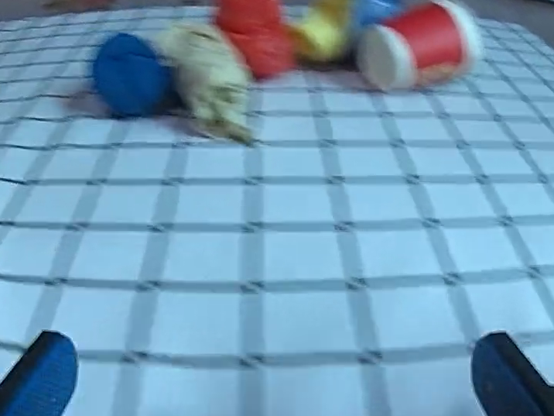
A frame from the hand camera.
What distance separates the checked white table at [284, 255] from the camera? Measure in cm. Close to 21.7 centimeters.
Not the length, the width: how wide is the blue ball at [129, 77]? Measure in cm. Maybe 5.0 centimeters.
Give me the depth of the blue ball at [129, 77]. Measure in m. It's roughly 0.296 meters from the lens.
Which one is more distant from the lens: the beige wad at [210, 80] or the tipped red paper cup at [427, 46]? That's the tipped red paper cup.
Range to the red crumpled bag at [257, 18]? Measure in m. About 0.332 meters from the camera.
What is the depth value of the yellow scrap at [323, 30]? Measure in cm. Depth: 35.6 centimeters.
